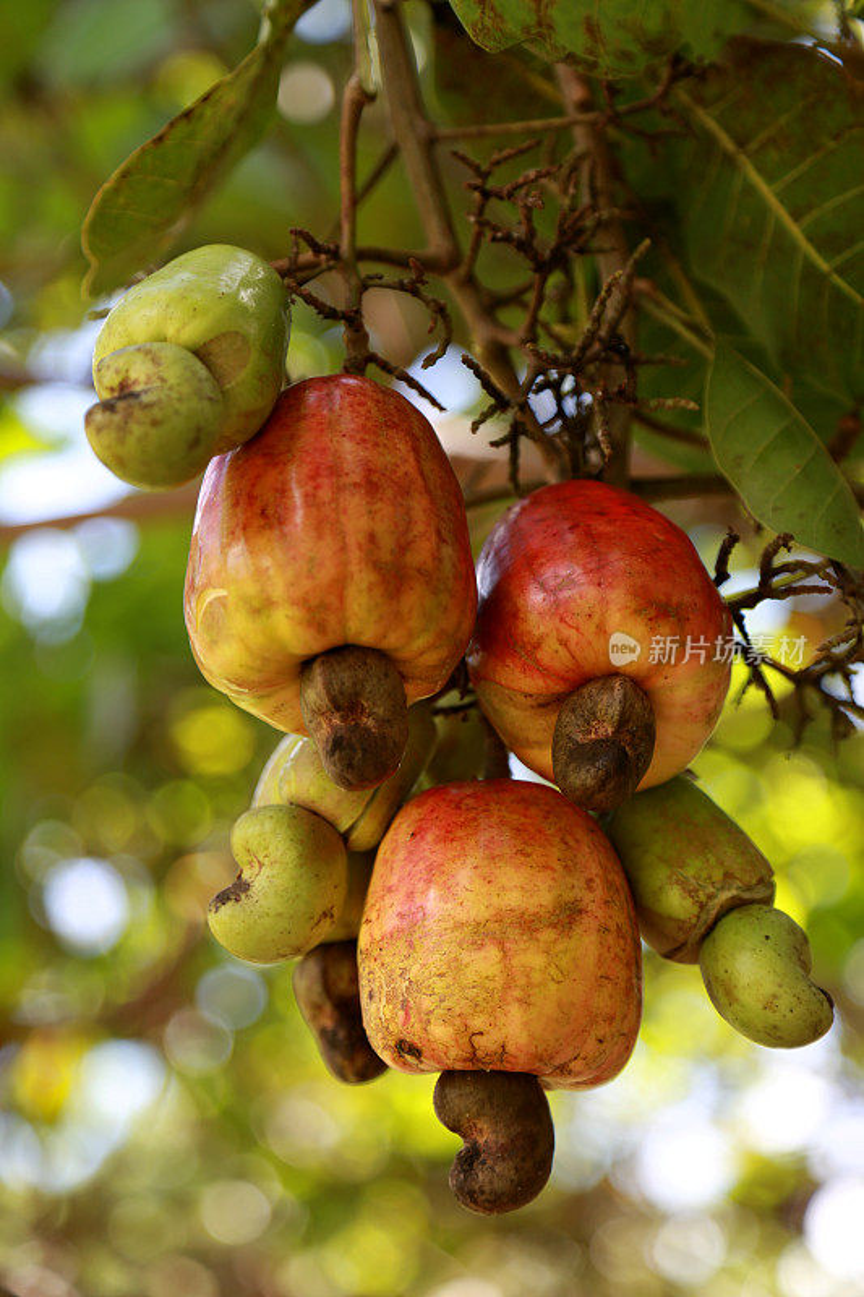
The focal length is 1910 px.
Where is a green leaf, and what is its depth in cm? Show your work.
Location: (778, 461)
Opposite edges: (712, 365), (855, 566)
Span in the image = √((855 - 712)² + (566 - 365)²) = 247 px
Real span ≈ 6.9 cm
Depth = focal length · real span / span in the image = 1910 · 6.9 / 247 = 53.4 cm
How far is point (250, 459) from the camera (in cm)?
46.0
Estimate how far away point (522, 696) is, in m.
0.48
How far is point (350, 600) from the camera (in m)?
0.44
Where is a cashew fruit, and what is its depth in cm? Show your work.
Location: (331, 573)
Opposite edges: (331, 777), (334, 375)
Span in the image = √((334 - 331)² + (777 - 375)²) = 402 px
Real span ≈ 9.5 cm
Depth = focal length · real span / span in the image = 1910 · 9.5 / 402 = 45.1 cm
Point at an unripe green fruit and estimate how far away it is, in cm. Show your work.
Location: (209, 334)
Opposite edges: (122, 477), (252, 253)
Span in the image = √((252 - 122)² + (477 - 253)²) = 259 px
Real span ≈ 6.0 cm
Depth = focal length · real span / span in the image = 1910 · 6.0 / 259 = 44.2 cm
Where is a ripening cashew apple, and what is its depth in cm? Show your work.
Location: (498, 968)
Opposite edges: (488, 780), (511, 1208)
Span in the image = √((511 - 488)² + (1208 - 780)²) = 429 px
Real span ≈ 10.2 cm
Depth = focal length · real span / span in the image = 1910 · 10.2 / 429 = 45.4 cm
